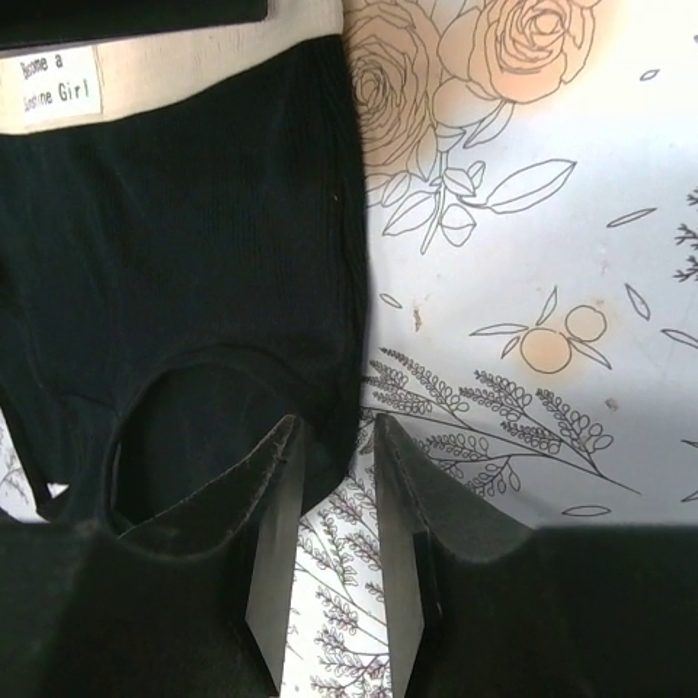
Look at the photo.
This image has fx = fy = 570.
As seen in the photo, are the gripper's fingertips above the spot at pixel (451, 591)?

yes

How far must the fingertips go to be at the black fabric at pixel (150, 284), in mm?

104 mm

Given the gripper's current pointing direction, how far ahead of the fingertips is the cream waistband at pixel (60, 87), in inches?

5.3 in

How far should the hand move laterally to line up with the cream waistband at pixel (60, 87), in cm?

left 10.8 cm

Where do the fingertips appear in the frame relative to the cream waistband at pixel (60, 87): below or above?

below

